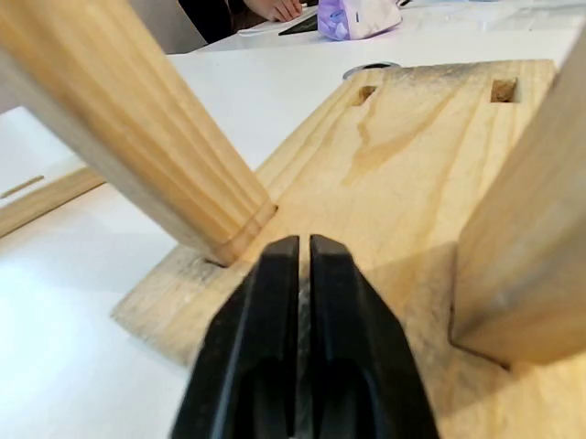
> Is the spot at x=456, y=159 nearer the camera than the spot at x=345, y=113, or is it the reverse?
spot at x=456, y=159
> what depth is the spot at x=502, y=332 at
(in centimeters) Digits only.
6.3
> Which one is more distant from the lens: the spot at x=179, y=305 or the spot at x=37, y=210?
spot at x=37, y=210
